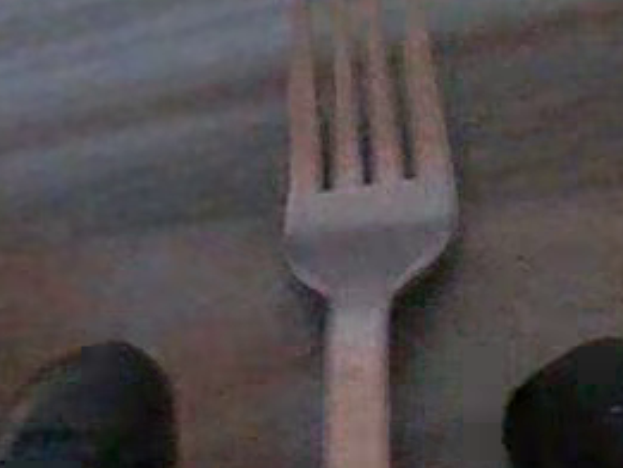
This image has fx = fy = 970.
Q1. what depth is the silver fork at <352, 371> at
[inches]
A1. About 4.2 in from the camera.

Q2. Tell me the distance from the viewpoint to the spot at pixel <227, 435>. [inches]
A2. The camera is 4.4 in from the spot at pixel <227, 435>.

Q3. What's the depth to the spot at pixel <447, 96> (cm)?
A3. That's 14.4 cm.

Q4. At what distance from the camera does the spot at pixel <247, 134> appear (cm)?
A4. 14.9 cm.

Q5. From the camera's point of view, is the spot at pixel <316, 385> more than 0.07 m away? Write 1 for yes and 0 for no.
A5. 1

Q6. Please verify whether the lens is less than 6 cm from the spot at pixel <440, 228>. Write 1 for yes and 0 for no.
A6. 0

